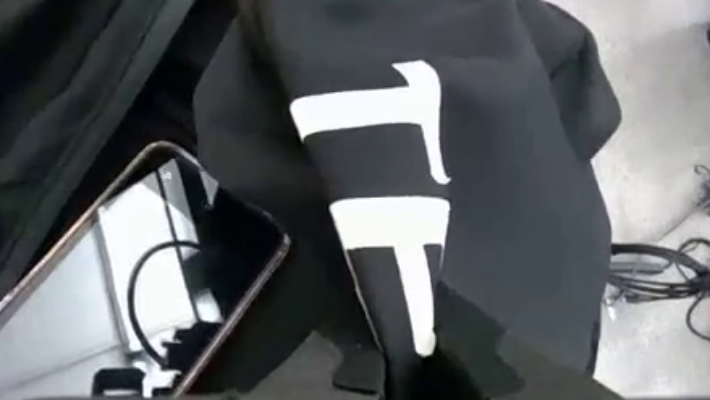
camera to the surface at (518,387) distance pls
6.0 centimetres

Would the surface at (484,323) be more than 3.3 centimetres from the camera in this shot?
yes

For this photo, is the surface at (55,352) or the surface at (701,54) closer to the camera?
the surface at (55,352)

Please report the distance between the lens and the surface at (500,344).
7.1 centimetres

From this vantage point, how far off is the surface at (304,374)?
6.2 centimetres

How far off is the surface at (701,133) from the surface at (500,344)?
230.7 centimetres

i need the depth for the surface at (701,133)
197.9 centimetres

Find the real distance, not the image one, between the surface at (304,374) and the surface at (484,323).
3.0 centimetres

